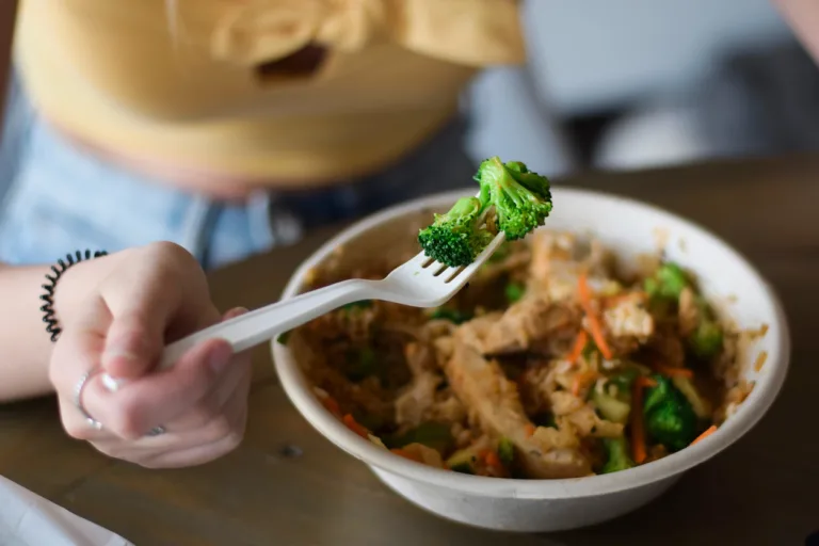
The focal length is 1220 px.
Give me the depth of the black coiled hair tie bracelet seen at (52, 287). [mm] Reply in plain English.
The black coiled hair tie bracelet seen at (52, 287) is at a depth of 467 millimetres.

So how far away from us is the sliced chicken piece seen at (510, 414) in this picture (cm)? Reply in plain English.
The sliced chicken piece seen at (510, 414) is at a depth of 46.9 centimetres.

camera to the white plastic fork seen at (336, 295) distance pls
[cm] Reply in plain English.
From the lens, the white plastic fork seen at (336, 295) is about 41.6 centimetres away.

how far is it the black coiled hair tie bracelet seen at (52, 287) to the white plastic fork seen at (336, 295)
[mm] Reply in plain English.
Straight-line distance, the black coiled hair tie bracelet seen at (52, 287) to the white plastic fork seen at (336, 295): 123 millimetres.

